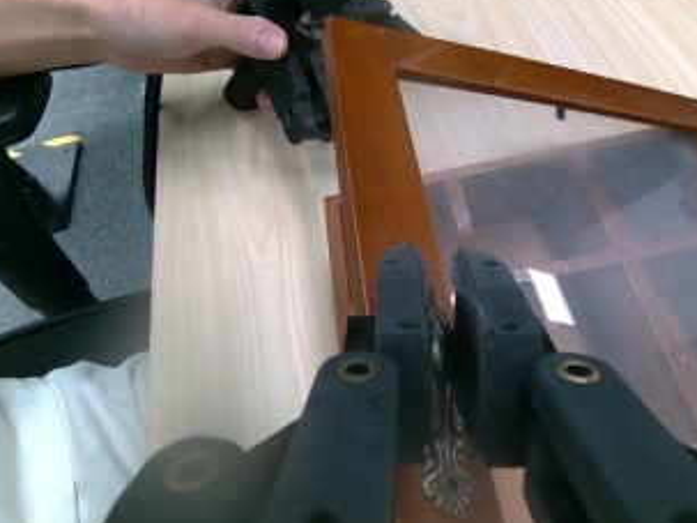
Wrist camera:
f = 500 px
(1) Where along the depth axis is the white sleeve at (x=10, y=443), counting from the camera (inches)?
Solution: 13.6
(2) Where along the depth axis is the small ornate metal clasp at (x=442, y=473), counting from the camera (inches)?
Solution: 3.4
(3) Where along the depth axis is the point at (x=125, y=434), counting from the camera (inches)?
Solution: 13.6
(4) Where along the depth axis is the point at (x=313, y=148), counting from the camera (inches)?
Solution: 13.8
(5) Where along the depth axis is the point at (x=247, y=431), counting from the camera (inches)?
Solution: 10.1
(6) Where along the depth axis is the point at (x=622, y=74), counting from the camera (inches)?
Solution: 12.9
